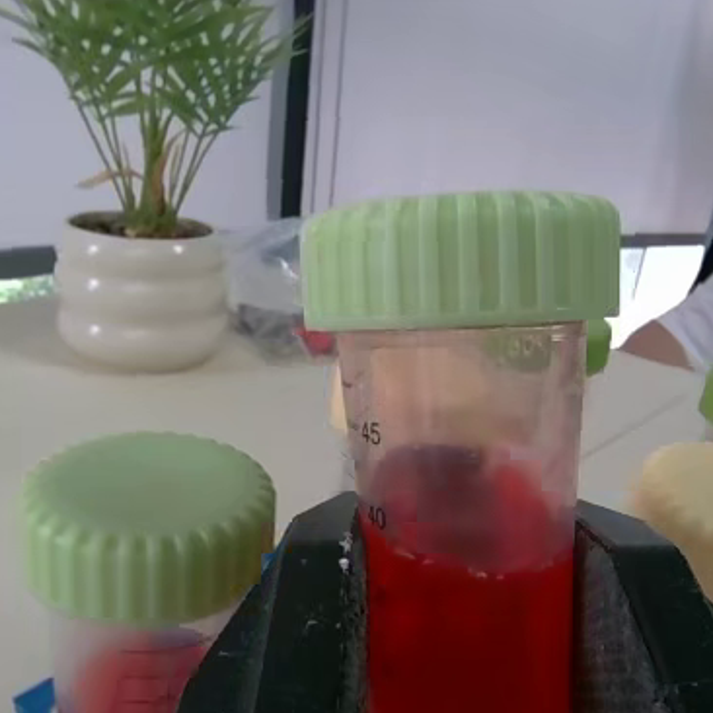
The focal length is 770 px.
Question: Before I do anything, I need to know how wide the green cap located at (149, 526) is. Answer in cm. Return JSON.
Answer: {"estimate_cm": 3.0}

